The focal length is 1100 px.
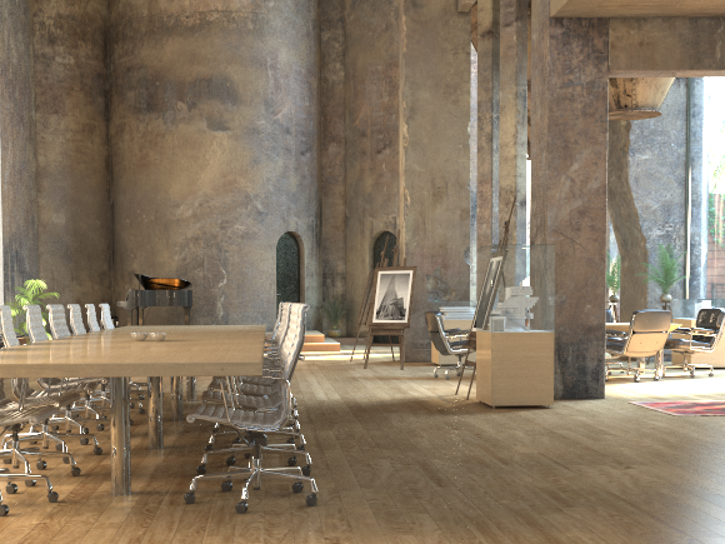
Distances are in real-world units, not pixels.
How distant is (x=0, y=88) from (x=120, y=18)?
4991mm

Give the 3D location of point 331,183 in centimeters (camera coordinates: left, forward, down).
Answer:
(75, 2669, -210)

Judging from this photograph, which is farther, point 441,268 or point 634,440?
point 441,268

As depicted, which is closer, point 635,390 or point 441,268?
point 635,390

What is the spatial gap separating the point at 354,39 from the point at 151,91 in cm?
495

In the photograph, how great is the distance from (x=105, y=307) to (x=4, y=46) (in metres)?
11.9

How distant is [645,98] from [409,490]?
1136 cm

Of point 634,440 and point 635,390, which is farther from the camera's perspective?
point 635,390

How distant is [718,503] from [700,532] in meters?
0.76

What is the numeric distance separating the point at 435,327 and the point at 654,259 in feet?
17.9

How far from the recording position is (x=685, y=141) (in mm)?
18229

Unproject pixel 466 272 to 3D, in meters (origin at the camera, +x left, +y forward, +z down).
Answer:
(-1.71, 18.39, 0.02)

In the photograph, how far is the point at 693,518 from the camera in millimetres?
5212

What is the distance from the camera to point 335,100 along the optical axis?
26.7 meters

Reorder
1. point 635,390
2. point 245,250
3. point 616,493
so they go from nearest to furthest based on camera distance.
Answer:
point 616,493
point 635,390
point 245,250

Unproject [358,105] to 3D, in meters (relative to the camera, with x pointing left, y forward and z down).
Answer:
(0.13, 26.14, -3.84)

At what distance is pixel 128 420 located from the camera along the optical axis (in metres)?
5.80

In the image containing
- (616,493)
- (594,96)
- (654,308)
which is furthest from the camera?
(654,308)

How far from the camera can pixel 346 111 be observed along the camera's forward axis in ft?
87.3

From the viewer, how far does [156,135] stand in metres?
24.7

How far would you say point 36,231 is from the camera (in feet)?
79.4

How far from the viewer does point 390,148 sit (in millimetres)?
25403

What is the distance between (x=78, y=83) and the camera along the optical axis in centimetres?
2515
